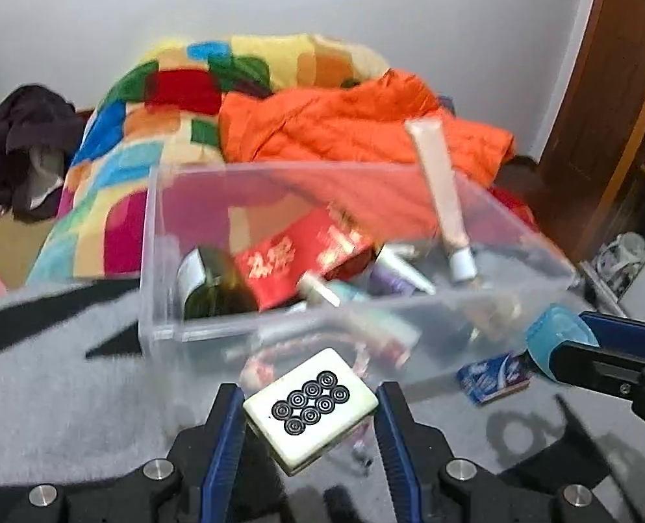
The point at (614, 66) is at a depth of 1533mm.
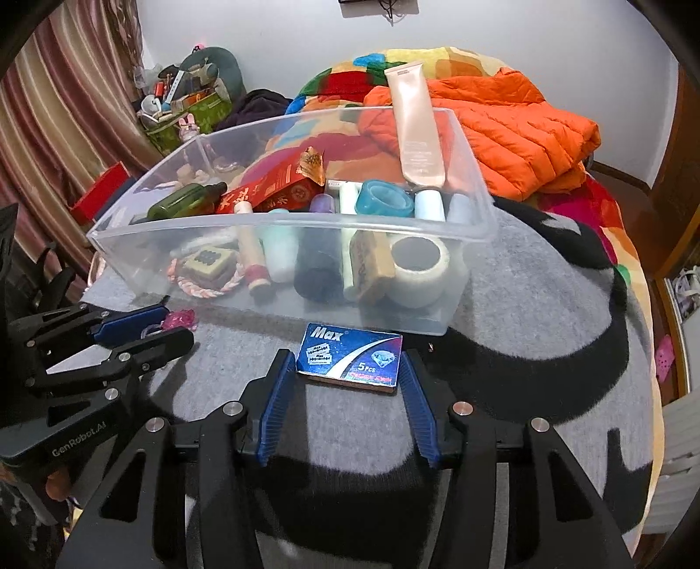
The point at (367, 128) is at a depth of 192mm.
